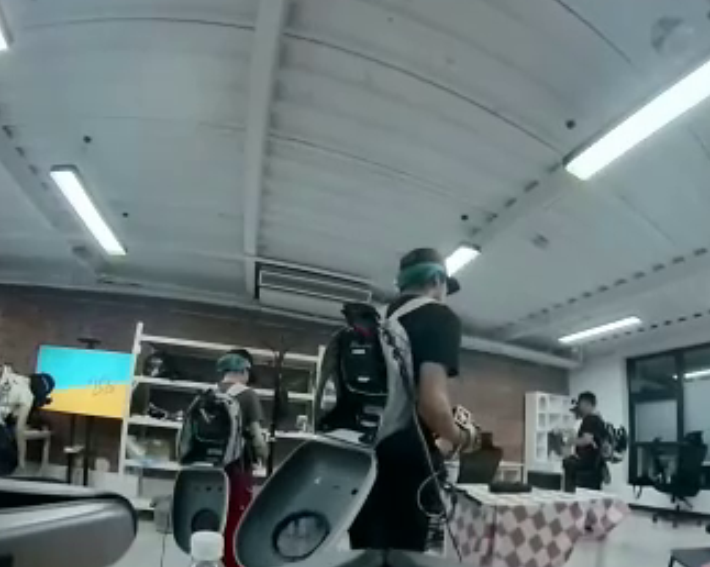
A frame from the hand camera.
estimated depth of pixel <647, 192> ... 194.4 cm
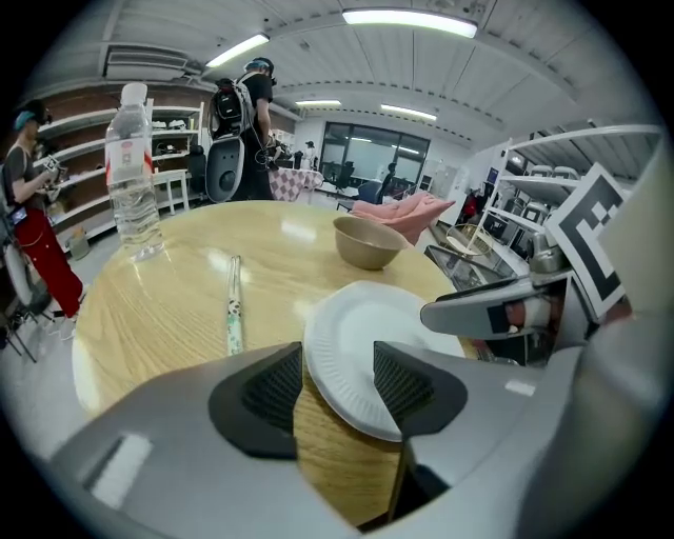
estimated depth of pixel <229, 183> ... 90.1 cm
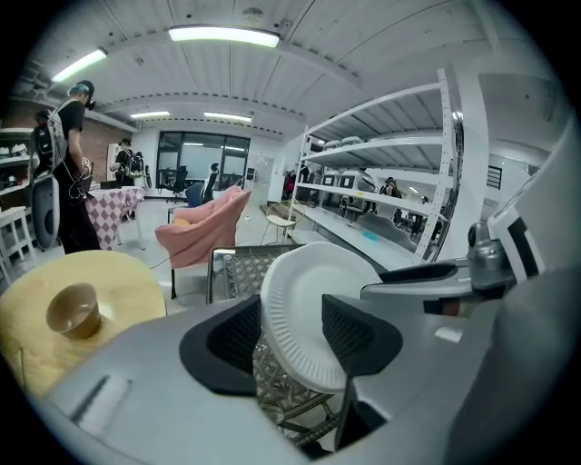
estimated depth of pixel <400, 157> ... 86.0 cm
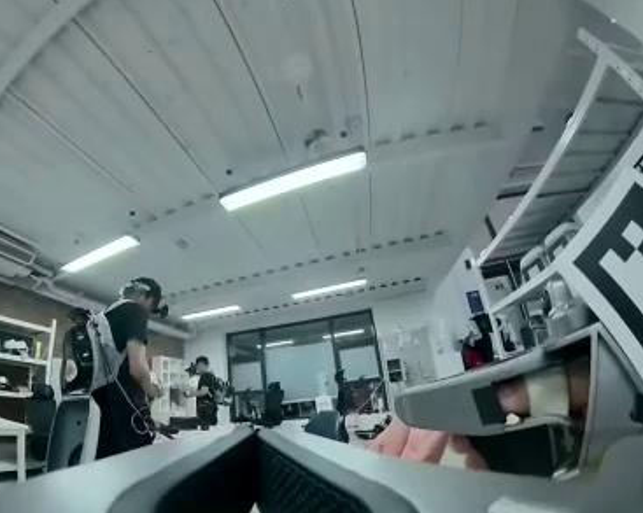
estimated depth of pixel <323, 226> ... 328.0 cm
